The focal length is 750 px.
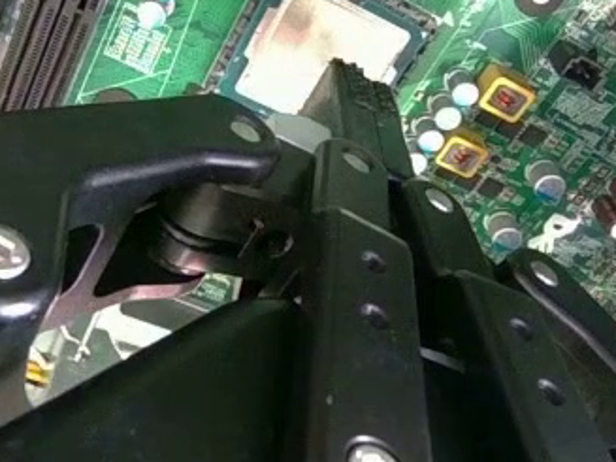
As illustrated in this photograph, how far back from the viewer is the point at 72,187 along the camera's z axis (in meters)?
0.084

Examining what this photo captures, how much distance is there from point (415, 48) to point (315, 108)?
34 mm

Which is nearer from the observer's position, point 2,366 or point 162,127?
point 2,366

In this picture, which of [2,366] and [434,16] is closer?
[2,366]

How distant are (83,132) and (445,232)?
5.8 cm

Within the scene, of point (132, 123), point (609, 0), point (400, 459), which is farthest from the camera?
point (609, 0)

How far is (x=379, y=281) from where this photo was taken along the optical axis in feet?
0.298

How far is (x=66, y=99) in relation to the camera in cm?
18.5

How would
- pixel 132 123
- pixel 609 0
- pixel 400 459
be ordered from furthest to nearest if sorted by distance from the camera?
pixel 609 0
pixel 132 123
pixel 400 459

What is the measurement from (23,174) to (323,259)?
36 millimetres

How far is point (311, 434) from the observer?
67 millimetres

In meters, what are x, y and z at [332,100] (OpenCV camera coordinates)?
(0.005, -0.026, 0.147)

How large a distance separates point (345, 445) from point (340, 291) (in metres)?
0.022

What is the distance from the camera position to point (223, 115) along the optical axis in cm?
11.3

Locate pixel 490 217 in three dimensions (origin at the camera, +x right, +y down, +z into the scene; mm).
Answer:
(51, -4, 208)

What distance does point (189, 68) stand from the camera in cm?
18.0

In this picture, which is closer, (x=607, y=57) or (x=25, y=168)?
(x=25, y=168)

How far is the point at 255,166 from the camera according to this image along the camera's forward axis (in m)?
0.109

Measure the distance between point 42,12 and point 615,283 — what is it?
17.5 centimetres

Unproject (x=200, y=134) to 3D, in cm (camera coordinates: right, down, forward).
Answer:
(-1.5, -1.4, 10.6)

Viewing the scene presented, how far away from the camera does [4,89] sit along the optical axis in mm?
178

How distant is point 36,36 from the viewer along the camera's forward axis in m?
0.168

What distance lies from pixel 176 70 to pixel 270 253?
85 mm
